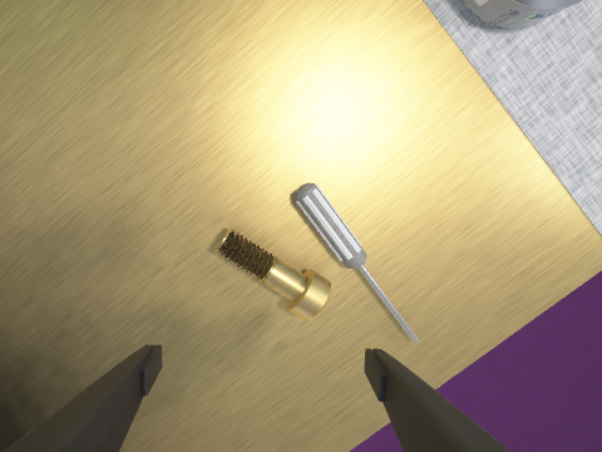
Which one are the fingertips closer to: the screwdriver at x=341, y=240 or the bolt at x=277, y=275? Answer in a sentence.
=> Of the screwdriver at x=341, y=240 and the bolt at x=277, y=275, the one closer to the gripper's fingertips is the bolt.
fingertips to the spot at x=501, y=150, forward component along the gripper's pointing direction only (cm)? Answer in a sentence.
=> The remaining forward travel before the fingers are even with the spot at x=501, y=150 is 12.1 cm.
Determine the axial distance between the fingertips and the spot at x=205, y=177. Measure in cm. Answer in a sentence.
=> The forward distance from the fingertips along the approach axis to the spot at x=205, y=177 is 11.3 cm.
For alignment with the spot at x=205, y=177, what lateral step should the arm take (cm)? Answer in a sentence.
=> The lateral shift required before the jaws line up with the spot at x=205, y=177 is 3.9 cm to the left.
